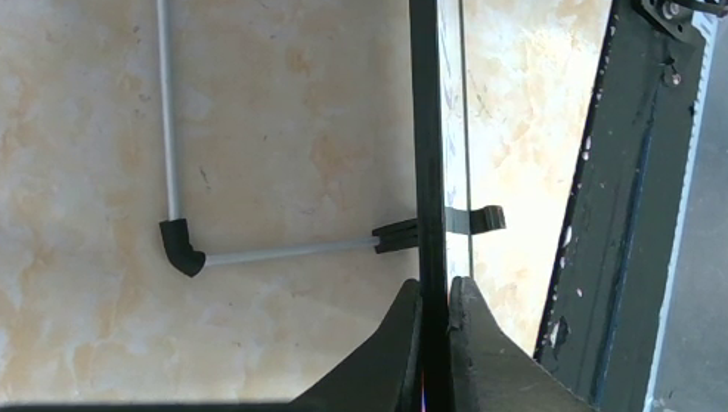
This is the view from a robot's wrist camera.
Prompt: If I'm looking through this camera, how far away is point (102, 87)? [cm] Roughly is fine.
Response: ~27 cm

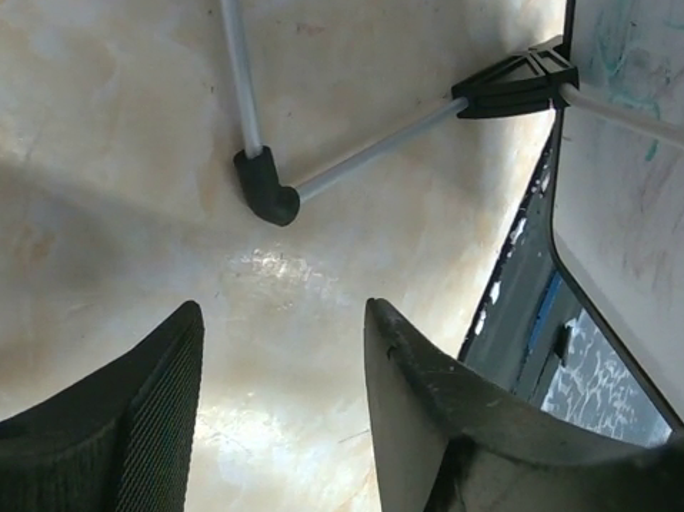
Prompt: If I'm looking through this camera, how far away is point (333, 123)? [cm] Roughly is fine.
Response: ~19 cm

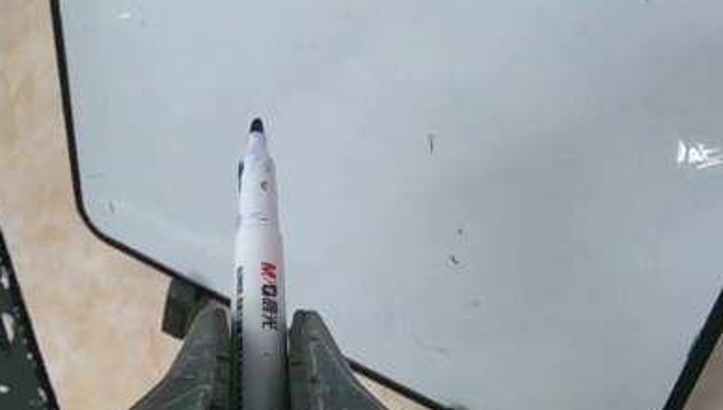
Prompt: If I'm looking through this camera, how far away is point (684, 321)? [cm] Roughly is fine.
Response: ~27 cm

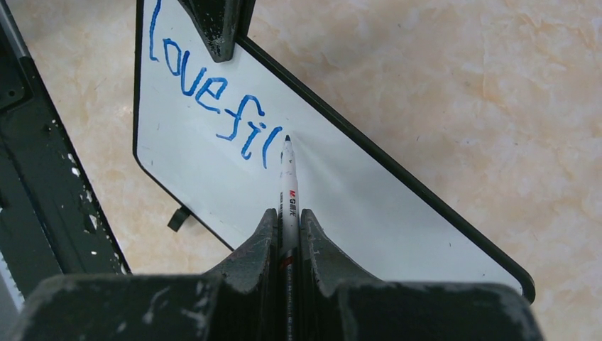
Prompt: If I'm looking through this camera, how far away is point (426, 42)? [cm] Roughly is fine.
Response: ~35 cm

